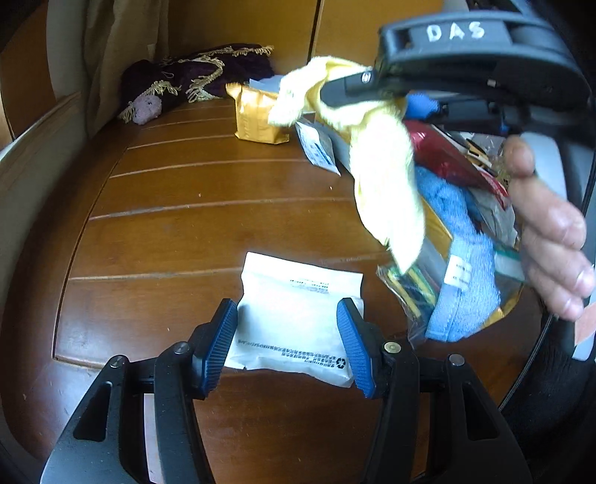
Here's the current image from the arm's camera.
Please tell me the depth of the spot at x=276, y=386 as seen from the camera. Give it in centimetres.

approximately 10 centimetres

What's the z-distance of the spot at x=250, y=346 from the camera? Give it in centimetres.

approximately 11 centimetres

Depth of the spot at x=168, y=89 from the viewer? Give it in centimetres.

approximately 28 centimetres

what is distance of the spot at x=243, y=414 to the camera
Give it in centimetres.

approximately 9 centimetres

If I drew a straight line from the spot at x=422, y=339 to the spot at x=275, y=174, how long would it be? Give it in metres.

approximately 0.19 metres

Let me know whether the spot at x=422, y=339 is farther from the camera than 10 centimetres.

yes

